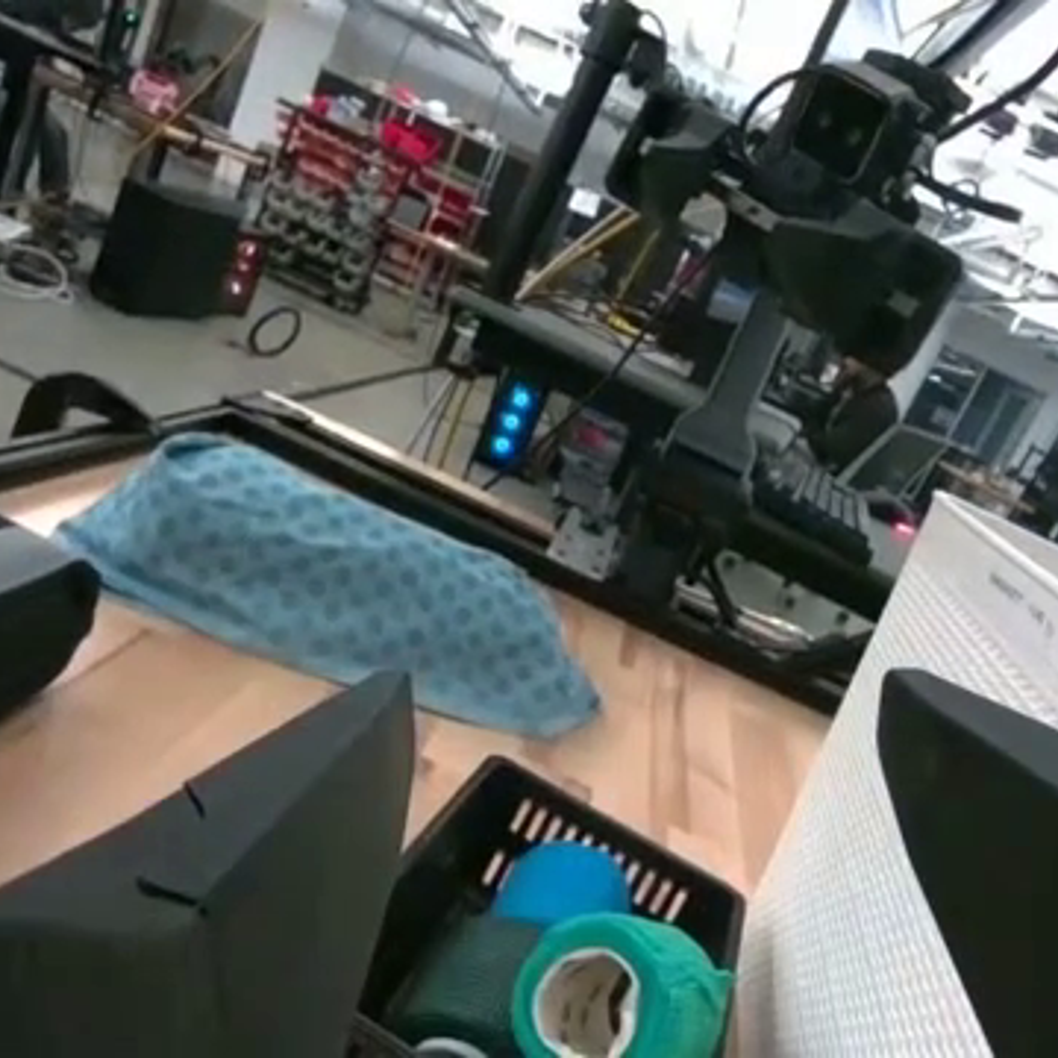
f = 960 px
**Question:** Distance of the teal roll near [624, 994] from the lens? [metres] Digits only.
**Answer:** 0.263

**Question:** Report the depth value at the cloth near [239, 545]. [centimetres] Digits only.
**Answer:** 47.7

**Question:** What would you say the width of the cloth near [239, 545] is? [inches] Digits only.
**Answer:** 3.6

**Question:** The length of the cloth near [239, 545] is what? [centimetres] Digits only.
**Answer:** 29.0

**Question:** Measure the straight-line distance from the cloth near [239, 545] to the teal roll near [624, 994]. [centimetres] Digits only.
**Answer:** 30.6

